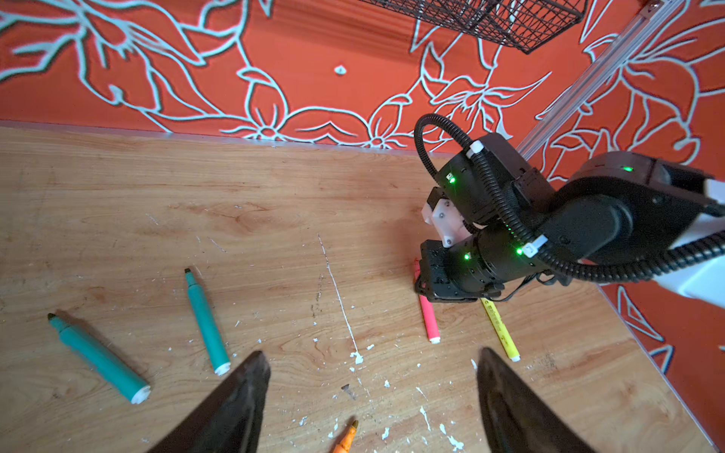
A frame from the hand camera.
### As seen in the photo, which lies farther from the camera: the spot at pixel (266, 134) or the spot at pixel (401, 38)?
The spot at pixel (266, 134).

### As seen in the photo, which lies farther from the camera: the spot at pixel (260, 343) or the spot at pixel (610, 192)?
The spot at pixel (260, 343).

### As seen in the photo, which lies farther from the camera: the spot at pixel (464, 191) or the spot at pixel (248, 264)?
The spot at pixel (248, 264).

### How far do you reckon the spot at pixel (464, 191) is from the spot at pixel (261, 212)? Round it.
Around 30 cm.

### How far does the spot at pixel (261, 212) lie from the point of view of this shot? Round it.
Around 39 cm.

